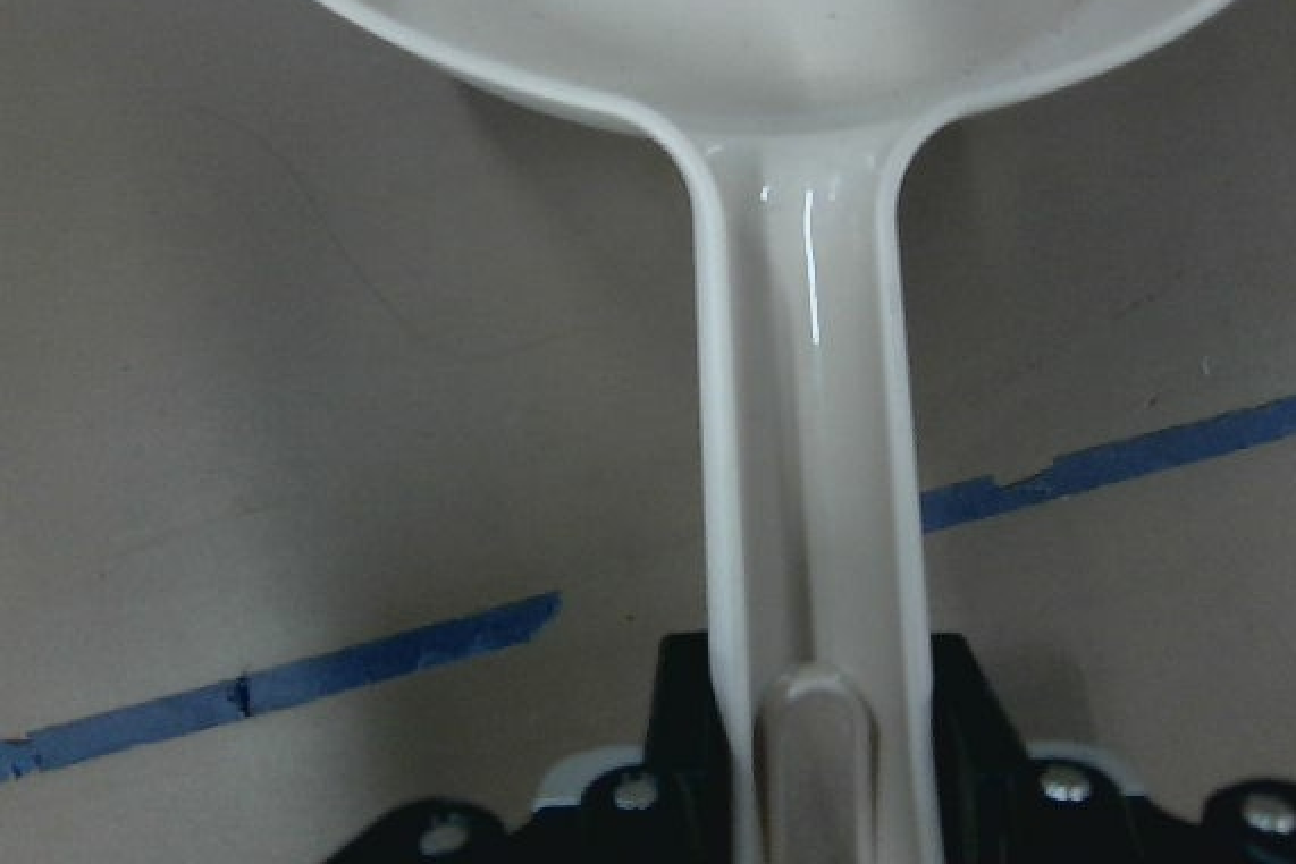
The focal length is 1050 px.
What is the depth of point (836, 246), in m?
0.152
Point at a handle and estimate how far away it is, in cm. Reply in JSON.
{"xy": [813, 534], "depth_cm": 15.0}
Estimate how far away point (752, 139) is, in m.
0.154
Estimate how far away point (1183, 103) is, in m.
0.267
